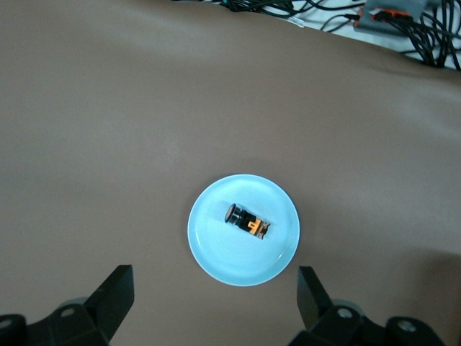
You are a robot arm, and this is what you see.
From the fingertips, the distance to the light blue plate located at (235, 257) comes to 32.4cm.
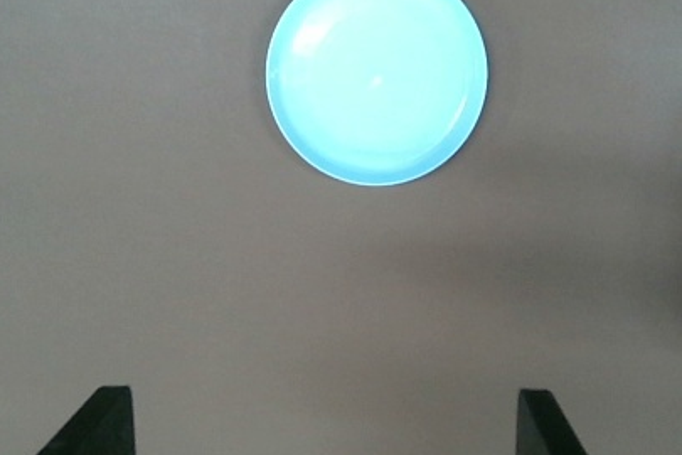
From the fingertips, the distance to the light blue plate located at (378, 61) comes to 42.6cm.
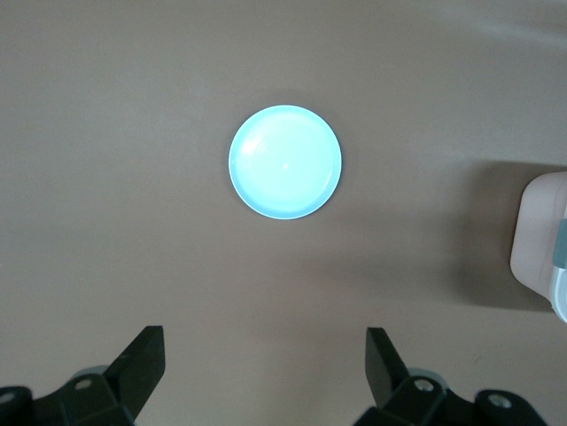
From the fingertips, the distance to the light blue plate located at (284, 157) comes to 44.2cm.
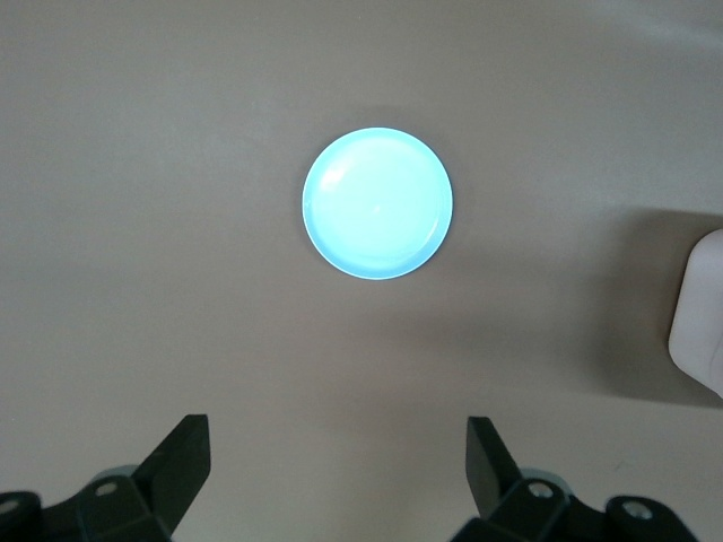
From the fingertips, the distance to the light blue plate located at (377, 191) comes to 42.2cm.
